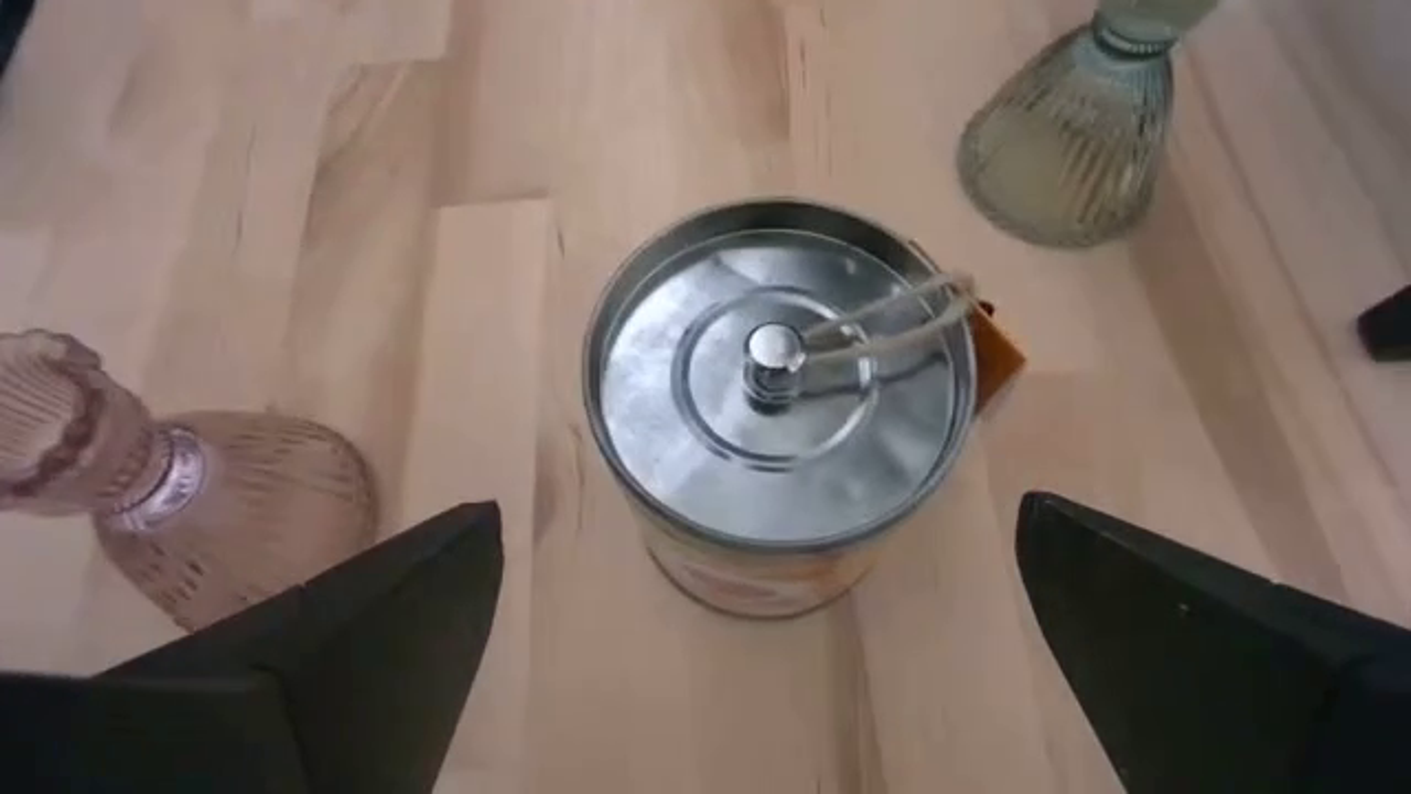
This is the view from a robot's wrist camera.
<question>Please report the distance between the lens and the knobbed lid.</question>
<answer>It's about 13.5cm away.</answer>
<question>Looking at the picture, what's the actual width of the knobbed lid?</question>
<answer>Something like 7.4cm.</answer>
